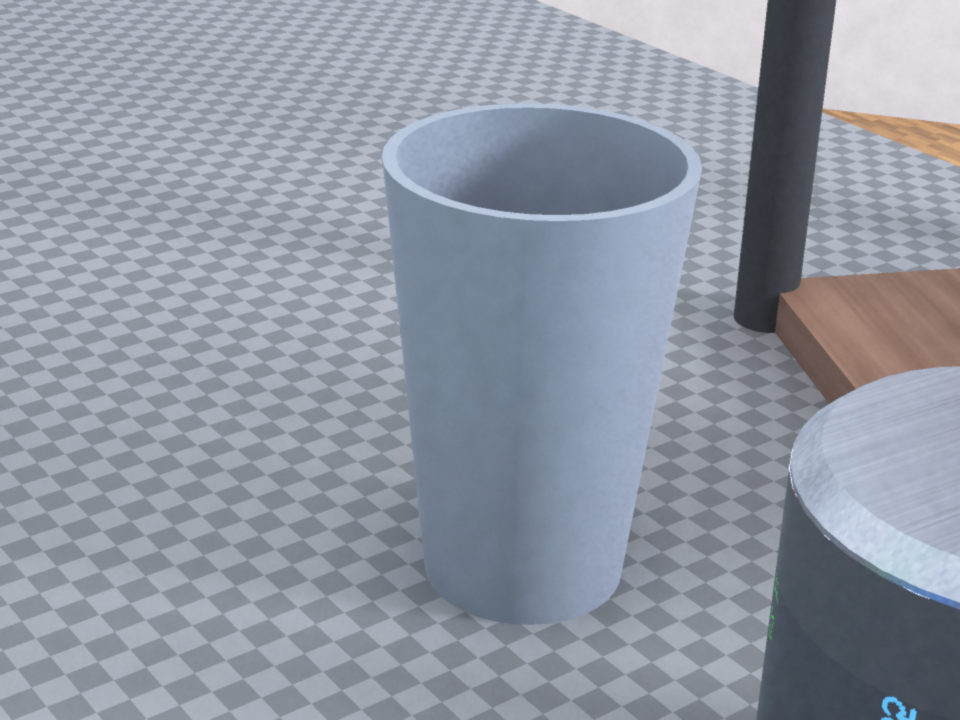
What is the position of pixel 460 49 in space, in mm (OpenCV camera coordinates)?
(-9, -145, 798)

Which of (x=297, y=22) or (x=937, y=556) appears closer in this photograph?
(x=937, y=556)

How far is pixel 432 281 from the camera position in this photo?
1.201ft

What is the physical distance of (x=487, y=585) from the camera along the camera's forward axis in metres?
0.403

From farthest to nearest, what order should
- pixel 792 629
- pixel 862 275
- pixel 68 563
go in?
pixel 862 275, pixel 68 563, pixel 792 629

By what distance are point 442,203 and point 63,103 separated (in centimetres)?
40.9

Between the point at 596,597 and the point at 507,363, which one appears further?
the point at 596,597

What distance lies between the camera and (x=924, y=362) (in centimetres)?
50.2

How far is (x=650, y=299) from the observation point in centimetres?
36.9

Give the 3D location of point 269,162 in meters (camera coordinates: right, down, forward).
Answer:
(-0.082, -0.077, 0.666)

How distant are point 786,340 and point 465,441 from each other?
186 millimetres

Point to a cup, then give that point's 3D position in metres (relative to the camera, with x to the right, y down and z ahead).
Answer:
(533,341), at (0.011, -0.004, 0.363)

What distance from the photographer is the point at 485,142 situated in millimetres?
407

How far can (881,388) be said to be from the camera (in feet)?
0.859

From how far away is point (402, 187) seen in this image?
1.187 feet

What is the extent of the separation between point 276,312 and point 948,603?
357mm

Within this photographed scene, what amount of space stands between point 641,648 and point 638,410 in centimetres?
5.8

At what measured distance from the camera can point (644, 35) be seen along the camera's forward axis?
313.7 centimetres
